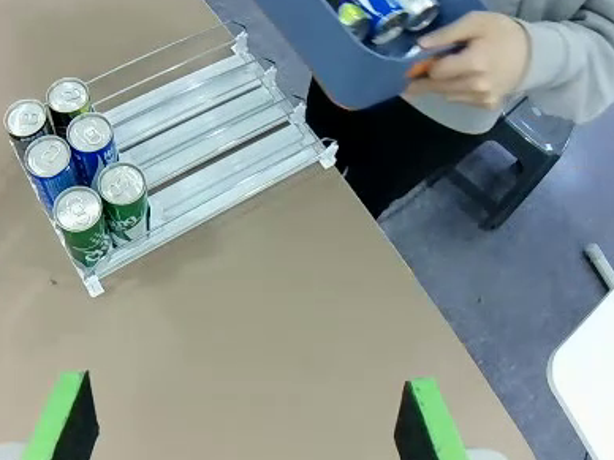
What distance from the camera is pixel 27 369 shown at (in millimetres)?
608

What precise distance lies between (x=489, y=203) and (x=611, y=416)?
1113 millimetres

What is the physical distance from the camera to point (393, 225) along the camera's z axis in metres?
1.819

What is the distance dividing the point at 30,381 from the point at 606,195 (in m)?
2.160

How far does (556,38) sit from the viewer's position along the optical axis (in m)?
0.538

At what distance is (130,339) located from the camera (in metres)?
0.650

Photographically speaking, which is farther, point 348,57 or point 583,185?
point 583,185

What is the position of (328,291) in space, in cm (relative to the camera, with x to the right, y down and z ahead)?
(2.8, 7.9, 72.7)

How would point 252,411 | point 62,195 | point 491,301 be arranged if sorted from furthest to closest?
point 491,301 → point 252,411 → point 62,195

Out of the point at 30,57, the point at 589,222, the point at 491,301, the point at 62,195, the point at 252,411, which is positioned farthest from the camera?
the point at 589,222

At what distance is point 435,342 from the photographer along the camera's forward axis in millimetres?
735

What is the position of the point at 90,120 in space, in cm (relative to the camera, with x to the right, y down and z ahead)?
(-23.8, -12.2, 59.3)

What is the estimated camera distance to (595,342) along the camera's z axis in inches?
31.33

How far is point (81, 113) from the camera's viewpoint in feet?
2.049

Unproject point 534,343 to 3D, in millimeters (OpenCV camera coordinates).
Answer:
(763, 373, 1777)

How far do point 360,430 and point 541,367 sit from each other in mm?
1321

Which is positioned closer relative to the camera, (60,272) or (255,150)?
(60,272)

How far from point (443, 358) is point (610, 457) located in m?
0.330

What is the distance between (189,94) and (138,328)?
0.343 metres

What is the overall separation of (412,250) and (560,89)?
4.053ft

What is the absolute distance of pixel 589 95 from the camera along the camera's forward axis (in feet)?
1.956

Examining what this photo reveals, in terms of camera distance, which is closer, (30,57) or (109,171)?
(109,171)

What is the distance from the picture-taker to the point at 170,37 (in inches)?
32.67
